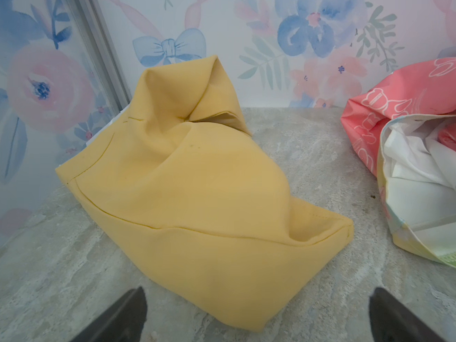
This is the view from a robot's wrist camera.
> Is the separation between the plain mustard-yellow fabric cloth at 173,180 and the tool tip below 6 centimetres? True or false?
false
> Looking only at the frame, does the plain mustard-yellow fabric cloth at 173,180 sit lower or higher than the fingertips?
higher
